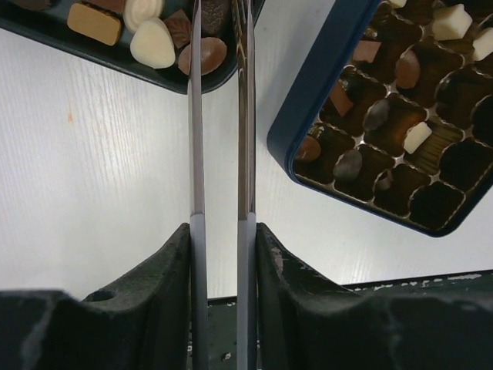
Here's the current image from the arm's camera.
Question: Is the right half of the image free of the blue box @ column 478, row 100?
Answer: no

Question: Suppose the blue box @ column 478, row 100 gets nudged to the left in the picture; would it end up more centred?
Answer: yes

